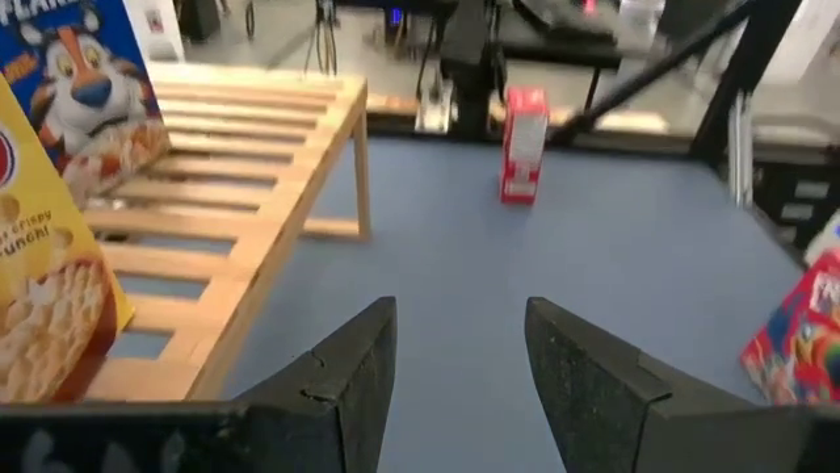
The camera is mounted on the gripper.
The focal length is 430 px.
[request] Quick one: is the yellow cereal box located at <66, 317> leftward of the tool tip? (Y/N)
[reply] Y.
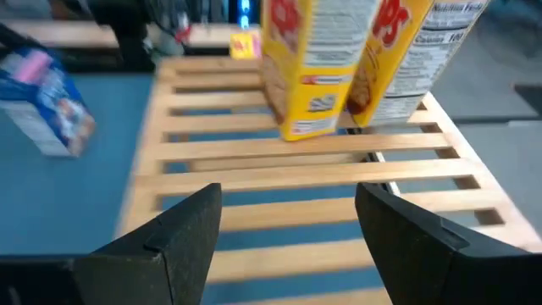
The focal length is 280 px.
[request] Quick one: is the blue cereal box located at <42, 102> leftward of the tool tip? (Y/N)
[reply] Y.
